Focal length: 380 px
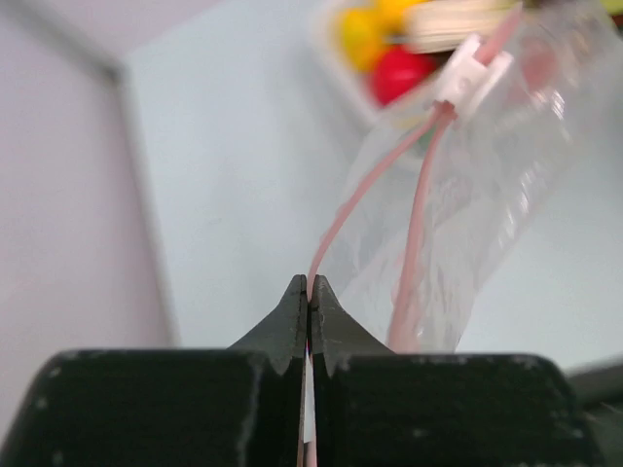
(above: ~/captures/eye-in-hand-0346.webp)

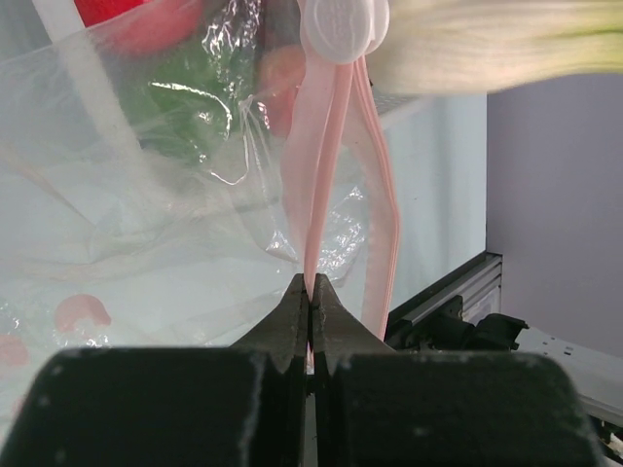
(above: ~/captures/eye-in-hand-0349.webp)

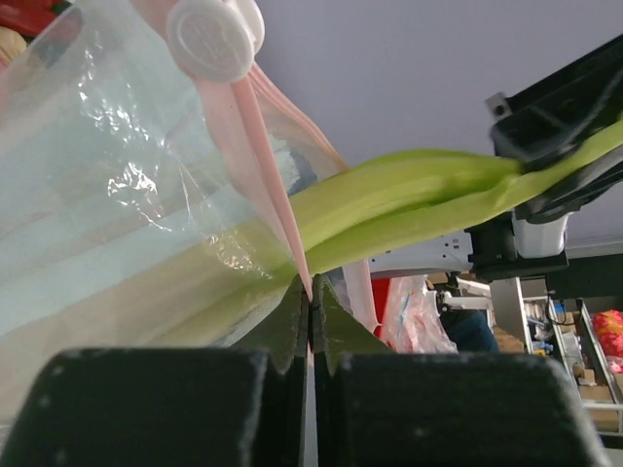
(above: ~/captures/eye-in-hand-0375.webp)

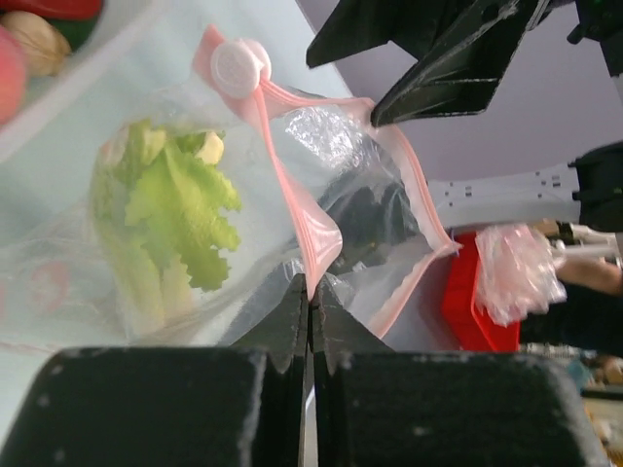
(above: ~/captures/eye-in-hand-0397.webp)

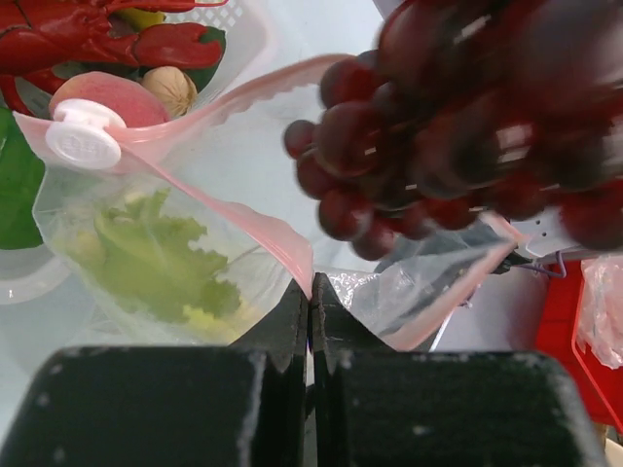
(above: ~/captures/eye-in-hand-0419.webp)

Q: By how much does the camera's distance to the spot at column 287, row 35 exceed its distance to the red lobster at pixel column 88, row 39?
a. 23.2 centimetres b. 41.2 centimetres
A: a.
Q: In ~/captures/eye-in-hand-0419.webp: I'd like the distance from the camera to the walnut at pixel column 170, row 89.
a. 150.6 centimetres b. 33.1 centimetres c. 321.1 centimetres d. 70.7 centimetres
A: b.
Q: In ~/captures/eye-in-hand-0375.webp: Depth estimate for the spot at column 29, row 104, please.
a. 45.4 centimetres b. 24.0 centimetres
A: b.
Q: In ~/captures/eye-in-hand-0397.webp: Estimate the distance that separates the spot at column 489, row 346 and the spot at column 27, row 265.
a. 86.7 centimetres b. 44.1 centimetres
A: a.
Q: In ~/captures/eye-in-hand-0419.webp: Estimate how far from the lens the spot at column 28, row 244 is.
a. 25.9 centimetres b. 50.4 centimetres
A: a.
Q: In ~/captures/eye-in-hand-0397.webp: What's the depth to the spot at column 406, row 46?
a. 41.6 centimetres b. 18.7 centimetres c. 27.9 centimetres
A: c.
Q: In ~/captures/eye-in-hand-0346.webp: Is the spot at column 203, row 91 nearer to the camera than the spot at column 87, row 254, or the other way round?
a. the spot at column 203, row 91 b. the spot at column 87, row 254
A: b.
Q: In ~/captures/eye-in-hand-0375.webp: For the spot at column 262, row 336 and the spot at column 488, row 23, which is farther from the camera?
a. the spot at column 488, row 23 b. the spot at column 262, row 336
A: a.
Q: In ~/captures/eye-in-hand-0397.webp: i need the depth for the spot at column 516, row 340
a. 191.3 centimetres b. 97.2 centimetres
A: b.
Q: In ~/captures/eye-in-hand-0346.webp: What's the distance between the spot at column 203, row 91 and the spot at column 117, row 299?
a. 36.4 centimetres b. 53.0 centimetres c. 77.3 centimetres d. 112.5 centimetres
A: a.
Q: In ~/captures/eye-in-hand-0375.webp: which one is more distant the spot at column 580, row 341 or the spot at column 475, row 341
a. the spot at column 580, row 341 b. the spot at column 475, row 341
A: a.
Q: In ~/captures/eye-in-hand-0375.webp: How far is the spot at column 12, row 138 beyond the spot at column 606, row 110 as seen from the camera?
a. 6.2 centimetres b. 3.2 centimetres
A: a.
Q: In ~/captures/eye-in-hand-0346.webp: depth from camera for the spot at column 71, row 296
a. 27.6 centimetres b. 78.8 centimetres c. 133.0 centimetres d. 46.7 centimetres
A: d.
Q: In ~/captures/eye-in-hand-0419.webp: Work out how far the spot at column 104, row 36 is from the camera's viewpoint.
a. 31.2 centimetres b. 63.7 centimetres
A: a.
